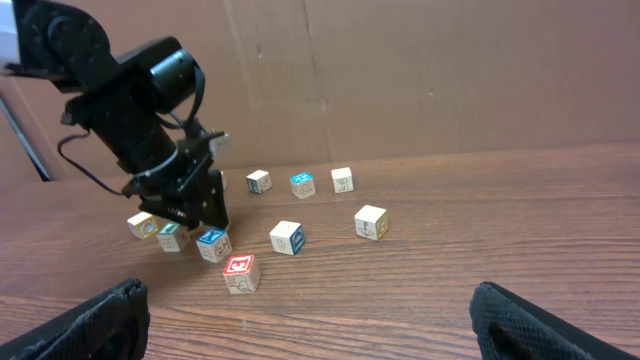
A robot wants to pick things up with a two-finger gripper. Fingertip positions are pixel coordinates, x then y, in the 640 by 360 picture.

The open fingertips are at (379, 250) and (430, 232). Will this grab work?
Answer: No

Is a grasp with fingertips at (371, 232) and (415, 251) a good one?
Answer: No

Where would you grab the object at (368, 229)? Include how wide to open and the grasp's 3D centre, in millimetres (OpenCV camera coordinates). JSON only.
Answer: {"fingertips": [[349, 238], [396, 221]], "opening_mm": 67, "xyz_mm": [71, 64, 409]}

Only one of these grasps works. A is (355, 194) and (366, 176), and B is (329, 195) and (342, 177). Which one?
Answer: B

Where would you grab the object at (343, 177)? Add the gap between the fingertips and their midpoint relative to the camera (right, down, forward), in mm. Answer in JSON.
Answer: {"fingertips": [[328, 191], [360, 185]], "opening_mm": 52, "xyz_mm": [44, 15, 522]}

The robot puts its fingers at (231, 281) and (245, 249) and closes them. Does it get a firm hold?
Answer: No

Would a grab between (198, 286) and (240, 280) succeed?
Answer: No

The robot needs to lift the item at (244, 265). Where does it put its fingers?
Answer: [[223, 281], [267, 278]]

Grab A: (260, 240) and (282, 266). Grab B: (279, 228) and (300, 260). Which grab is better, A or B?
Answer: B

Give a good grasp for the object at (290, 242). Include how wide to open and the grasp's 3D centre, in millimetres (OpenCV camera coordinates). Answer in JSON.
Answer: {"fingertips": [[257, 245], [315, 251]], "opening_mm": 82, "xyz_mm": [-40, 87, 408]}

